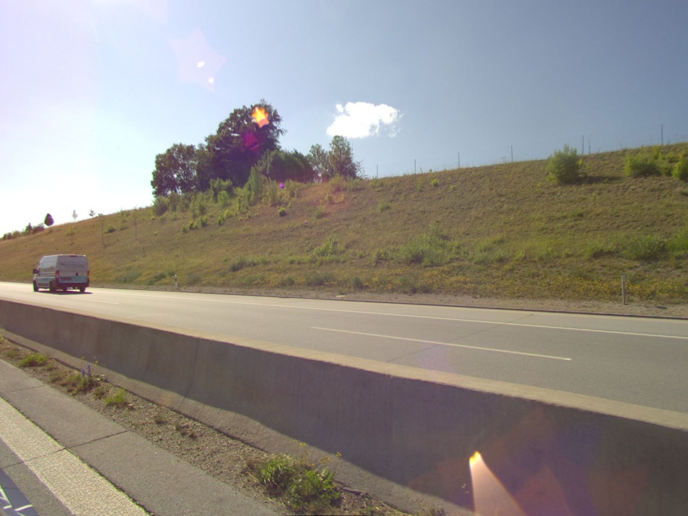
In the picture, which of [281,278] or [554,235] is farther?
[281,278]

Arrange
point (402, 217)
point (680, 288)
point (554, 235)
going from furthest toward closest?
point (402, 217), point (554, 235), point (680, 288)

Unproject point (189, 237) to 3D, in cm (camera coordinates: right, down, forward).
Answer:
(-1904, -247, 5201)

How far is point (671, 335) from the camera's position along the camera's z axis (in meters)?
9.28

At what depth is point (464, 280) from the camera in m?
19.8

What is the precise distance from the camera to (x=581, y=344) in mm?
8401

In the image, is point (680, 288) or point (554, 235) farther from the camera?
point (554, 235)

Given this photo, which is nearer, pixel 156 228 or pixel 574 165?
pixel 574 165

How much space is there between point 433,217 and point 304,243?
10327 mm

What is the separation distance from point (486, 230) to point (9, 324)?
71.6 feet

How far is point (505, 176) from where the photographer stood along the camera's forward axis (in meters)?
33.8

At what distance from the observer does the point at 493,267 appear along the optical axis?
20080 millimetres

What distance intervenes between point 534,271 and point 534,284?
110 cm

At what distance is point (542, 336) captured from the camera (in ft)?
30.3

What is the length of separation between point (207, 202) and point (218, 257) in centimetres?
4002

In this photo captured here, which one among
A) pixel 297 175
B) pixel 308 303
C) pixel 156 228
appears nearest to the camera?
pixel 308 303

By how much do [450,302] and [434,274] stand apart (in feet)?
12.9

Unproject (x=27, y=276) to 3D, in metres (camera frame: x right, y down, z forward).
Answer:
(-48.59, 2.70, 64.17)

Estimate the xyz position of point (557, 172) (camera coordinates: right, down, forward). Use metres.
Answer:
(13.78, -5.42, 28.31)

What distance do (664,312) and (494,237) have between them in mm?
10140

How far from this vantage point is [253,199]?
2426 inches

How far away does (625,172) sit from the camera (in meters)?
26.0

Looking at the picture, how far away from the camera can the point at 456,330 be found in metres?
10.3
